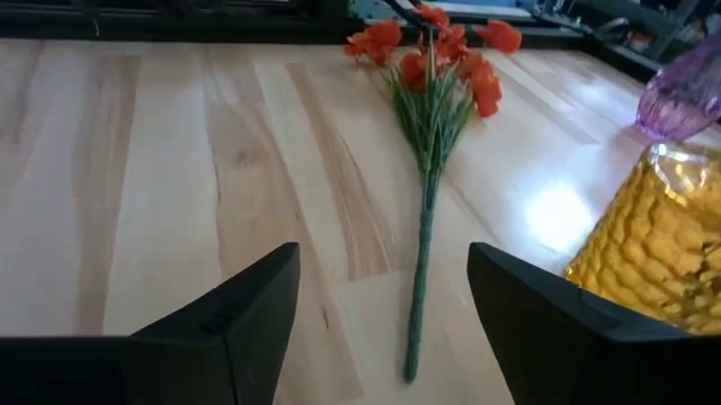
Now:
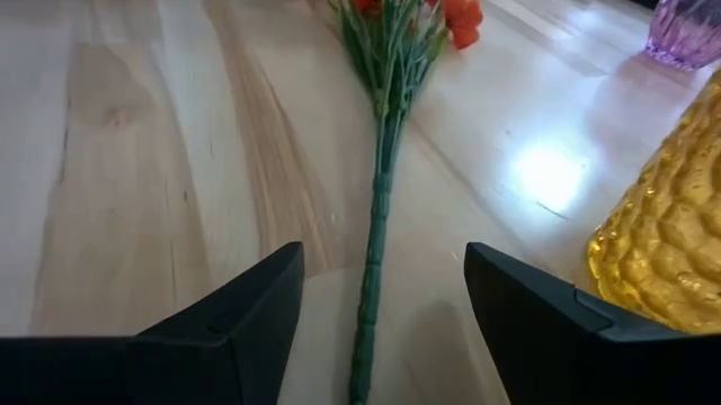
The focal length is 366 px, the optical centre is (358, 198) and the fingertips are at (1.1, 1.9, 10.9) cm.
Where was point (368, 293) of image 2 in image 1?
[419, 285]
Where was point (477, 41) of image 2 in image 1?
[496, 112]
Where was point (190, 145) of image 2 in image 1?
[295, 182]
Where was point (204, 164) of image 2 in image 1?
[305, 196]
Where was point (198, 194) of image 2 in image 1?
[305, 215]
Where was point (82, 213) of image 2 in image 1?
[236, 223]
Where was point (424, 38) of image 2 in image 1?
[456, 111]
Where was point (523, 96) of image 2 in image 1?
[530, 158]
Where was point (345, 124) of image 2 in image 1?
[398, 173]
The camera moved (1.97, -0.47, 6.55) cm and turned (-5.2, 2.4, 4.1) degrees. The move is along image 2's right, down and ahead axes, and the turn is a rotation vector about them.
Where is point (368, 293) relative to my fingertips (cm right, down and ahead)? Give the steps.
Same point in image 1: (419, 285)
Lens distortion: small
Corrected for the turn = (419, 285) rotated by (5.2, -2.4, -4.1) degrees = (407, 246)
Parallax in y = 246 - 293 = -47 px
Pixels from centre = 246 - 198 = 48 px
Depth = (focal length * move down - pixels from centre * move ahead) / parallax = (366 * (-0.47) - 48 * 6.55) / (-47) = (-172.02 - 314.4) / (-47) = -486.42 / (-47) = 10.3 cm
Right of the camera = (x - centre x) * depth / focal length = (368 - 358) * 10.3 / 366 = 0.3 cm
Down from the camera = (y - centre y) * depth / focal length = (293 - 198) * 10.3 / 366 = 2.7 cm
From the fingertips = (right, down, depth) - fingertips = (0.3, 2.7, 10.3) - (1.1, 1.9, 10.9) = (-0.8, 0.8, -0.6) cm
Would the fingertips close on that exact spot? yes
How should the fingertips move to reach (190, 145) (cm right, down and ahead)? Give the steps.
Same point in image 1: (295, 182)
Lens distortion: small
Corrected for the turn = (295, 182) rotated by (5.2, -2.4, -4.1) degrees = (276, 153)
Parallax in x = 276 - 190 = 86 px
Pixels from centre = 276 - 358 = -82 px
Depth = (focal length * move right - pixels from centre * move ahead) / parallax = (366 * 1.97 - (-82) * 6.55) / 86 = (721.02 - (-537.1)) / 86 = 1258.12 / 86 = 14.6 cm
Right of the camera = (x - centre x) * depth / focal length = (190 - 358) * 14.6 / 366 = -6.7 cm
Down from the camera = (y - centre y) * depth / focal length = (145 - 198) * 14.6 / 366 = -2.1 cm
From the fingertips = (right, down, depth) - fingertips = (-6.7, -2.1, 14.6) - (1.1, 1.9, 10.9) = (-7.8, -4.0, 3.7) cm
Would the fingertips close on that exact spot? no
